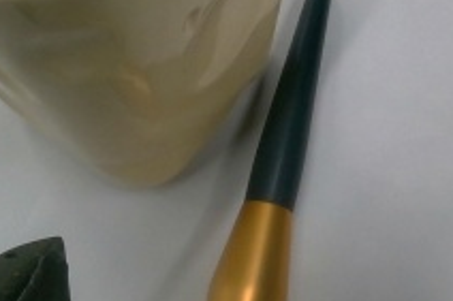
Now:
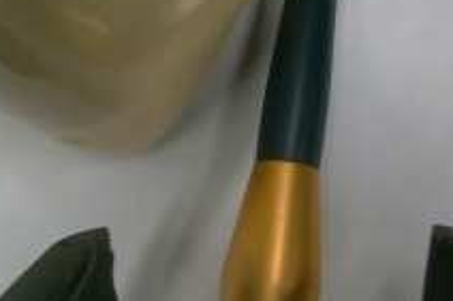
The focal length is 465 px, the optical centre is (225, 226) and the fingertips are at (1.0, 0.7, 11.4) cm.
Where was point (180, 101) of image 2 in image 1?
[191, 150]
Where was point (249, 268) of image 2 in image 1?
[231, 280]
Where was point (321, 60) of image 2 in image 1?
[301, 130]
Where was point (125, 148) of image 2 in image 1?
[144, 181]
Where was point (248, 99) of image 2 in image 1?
[244, 154]
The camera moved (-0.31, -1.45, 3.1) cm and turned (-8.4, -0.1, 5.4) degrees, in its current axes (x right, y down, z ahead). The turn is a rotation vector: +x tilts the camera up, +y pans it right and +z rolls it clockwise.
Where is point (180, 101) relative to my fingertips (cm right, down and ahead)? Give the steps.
Match in image 1: (191, 150)
Lens distortion: small
Corrected for the turn = (191, 150) rotated by (8.4, 0.1, -5.4) degrees = (180, 82)
Parallax in y = 82 - 101 = -19 px
Pixels from centre = 82 - 226 = -144 px
Depth = (focal length * move down - pixels from centre * move ahead) / parallax = (465 * (-1.45) - (-144) * 3.1) / (-19) = (-674.25 - (-446.4)) / (-19) = -227.85 / (-19) = 12.0 cm
Right of the camera = (x - centre x) * depth / focal length = (180 - 225) * 12.0 / 465 = -1.2 cm
Down from the camera = (y - centre y) * depth / focal length = (101 - 226) * 12.0 / 465 = -3.2 cm
Offset = (right, down, depth) - fingertips = (-1.2, -3.2, 12.0) - (1.0, 0.7, 11.4) = (-2.2, -3.9, 0.6) cm
Is that point where the fingertips would close? no
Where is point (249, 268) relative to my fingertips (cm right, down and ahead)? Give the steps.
Match in image 1: (231, 280)
Lens distortion: small
Corrected for the turn = (231, 280) rotated by (8.4, 0.1, -5.4) degrees = (234, 211)
Parallax in y = 211 - 268 = -57 px
Pixels from centre = 211 - 226 = -15 px
Depth = (focal length * move down - pixels from centre * move ahead) / parallax = (465 * (-1.45) - (-15) * 3.1) / (-57) = (-674.25 - (-46.5)) / (-57) = -627.75 / (-57) = 11.0 cm
Right of the camera = (x - centre x) * depth / focal length = (249 - 225) * 11.0 / 465 = 0.6 cm
Down from the camera = (y - centre y) * depth / focal length = (268 - 226) * 11.0 / 465 = 1.0 cm
Offset = (right, down, depth) - fingertips = (0.6, 1.0, 11.0) - (1.0, 0.7, 11.4) = (-0.4, 0.3, -0.4) cm
Is that point where the fingertips would close? yes
